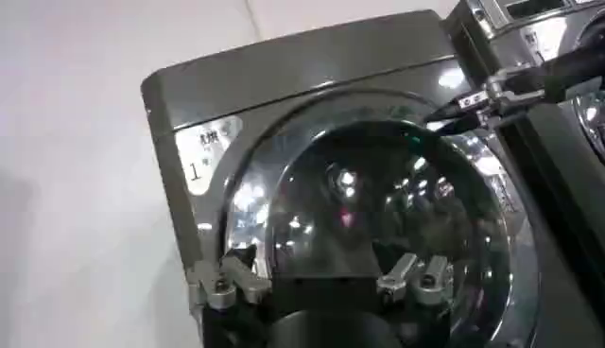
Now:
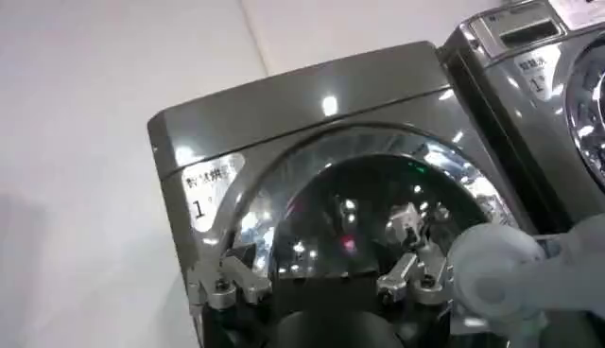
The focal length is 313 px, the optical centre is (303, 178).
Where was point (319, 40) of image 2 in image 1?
[320, 18]
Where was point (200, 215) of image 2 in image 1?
[196, 177]
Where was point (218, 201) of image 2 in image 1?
[215, 164]
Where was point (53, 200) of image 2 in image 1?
[44, 173]
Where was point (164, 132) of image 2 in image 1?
[159, 94]
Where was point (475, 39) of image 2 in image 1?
[481, 10]
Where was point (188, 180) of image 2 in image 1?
[184, 141]
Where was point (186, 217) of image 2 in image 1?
[182, 180]
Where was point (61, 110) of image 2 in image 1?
[53, 82]
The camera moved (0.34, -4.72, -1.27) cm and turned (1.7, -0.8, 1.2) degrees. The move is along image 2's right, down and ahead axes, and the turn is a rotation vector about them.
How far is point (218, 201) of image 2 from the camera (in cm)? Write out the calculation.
Same point in image 1: (215, 164)
Lens distortion: small
Without the rotation = (215, 164) rotated by (-1.7, 0.8, -1.2) degrees = (220, 175)
Shift in y = 175 - 201 = -26 px
Pixels from centre = 175 - 178 = -3 px
Depth = (focal length * move down - pixels from centre * move ahead) / shift = (313 * (-4.72) - (-3) * (-1.27)) / (-26) = (-1477.36 - 3.81) / (-26) = -1481.17 / (-26) = 57.0 cm
